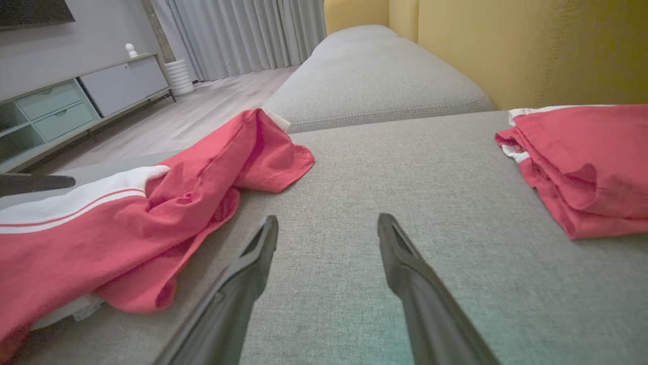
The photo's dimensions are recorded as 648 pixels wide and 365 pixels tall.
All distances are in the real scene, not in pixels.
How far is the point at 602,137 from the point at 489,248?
0.416ft

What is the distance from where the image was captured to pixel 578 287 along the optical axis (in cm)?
12.8

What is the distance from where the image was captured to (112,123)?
2405mm

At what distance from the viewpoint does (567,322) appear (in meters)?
0.117

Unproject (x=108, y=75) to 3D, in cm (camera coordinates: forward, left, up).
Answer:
(196.1, 176.8, 103.8)

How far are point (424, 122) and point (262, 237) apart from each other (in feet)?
1.029

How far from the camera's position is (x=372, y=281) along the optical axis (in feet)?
0.488

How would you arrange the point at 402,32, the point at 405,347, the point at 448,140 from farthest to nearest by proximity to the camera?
the point at 402,32
the point at 448,140
the point at 405,347

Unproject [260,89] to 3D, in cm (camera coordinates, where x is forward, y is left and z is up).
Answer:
(244.3, 62.5, 110.9)

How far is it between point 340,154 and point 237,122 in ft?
0.366

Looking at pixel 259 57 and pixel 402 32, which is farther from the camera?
pixel 259 57

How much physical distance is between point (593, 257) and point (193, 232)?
254 mm

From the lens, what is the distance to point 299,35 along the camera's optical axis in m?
3.143

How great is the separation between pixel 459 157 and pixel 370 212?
0.383ft

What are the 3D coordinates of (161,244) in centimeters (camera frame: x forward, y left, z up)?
(16.5, 10.9, -2.8)

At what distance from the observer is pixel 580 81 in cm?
38.5

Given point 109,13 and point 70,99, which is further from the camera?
point 109,13

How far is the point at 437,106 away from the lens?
48.6 cm

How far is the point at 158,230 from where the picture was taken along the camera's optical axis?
0.548ft

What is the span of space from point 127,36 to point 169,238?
11.590 feet

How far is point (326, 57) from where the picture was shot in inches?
38.32

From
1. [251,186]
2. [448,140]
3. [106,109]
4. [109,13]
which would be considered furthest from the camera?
[109,13]

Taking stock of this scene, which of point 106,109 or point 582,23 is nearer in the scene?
point 582,23
